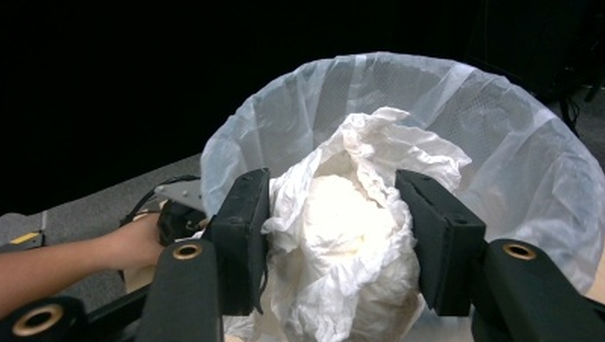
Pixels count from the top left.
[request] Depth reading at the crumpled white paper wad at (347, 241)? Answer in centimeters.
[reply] 8.6
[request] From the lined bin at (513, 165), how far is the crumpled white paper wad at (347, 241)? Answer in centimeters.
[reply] 20.2
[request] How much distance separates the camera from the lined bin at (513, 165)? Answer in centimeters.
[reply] 23.2
